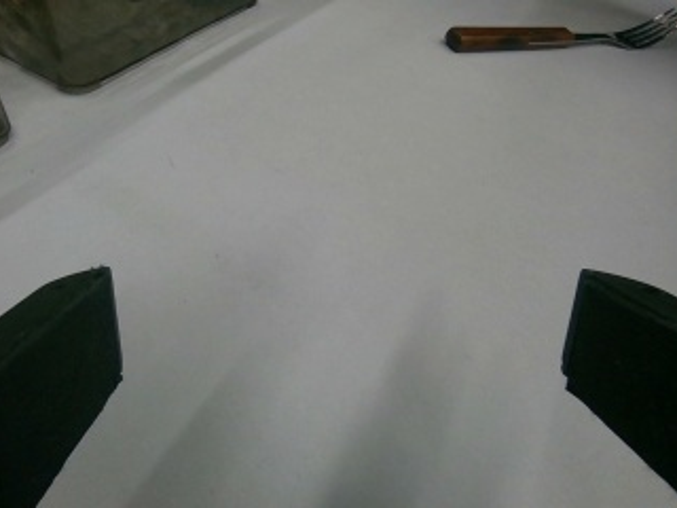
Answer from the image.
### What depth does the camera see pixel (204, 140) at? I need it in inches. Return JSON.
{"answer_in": 7.6}

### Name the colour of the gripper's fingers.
black, with a dark greenish tint

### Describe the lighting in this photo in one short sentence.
The lighting is fairly dim, with soft shadows across the surface.

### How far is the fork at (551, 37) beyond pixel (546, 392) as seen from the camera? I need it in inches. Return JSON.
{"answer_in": 6.6}

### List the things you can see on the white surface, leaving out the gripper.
fork, smoky see-through container, part of a dark object at the left edge

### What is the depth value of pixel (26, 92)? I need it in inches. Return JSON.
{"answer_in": 7.4}

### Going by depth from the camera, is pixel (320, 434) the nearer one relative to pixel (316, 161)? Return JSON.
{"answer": true}

